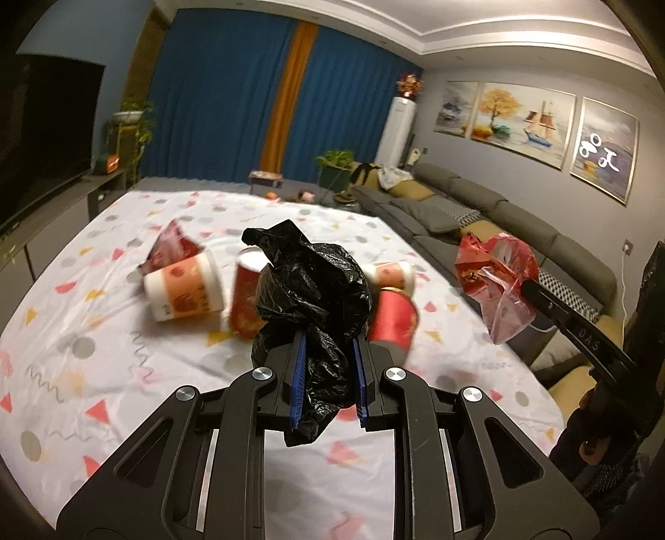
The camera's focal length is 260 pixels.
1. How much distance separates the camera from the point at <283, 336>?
I'd say 0.11 m.
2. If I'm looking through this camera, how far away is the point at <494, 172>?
Roughly 2.00 m.
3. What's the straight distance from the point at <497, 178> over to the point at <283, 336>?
I get 2.64 m.
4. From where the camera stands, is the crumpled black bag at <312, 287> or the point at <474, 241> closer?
The crumpled black bag at <312, 287>, it seems.
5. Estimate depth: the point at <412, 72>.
It's roughly 2.79 m from the lens.
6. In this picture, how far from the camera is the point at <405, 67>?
Roughly 2.73 m.
